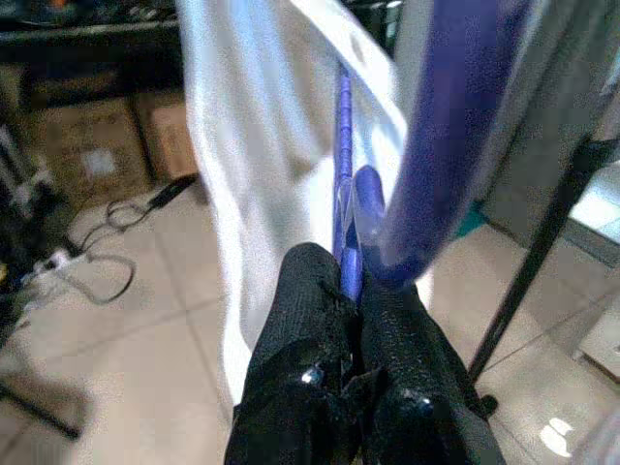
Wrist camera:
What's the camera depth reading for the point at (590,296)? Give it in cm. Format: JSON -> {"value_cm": 124.0}
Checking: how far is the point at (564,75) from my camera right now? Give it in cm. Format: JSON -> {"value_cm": 107.8}
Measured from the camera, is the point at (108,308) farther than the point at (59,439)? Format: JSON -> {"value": true}
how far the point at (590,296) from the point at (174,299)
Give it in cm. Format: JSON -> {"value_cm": 130.9}
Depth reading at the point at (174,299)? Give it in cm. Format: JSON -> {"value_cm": 115.4}
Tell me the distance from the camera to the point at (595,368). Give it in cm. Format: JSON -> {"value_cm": 104.2}
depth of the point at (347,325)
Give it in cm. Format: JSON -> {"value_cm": 6.8}
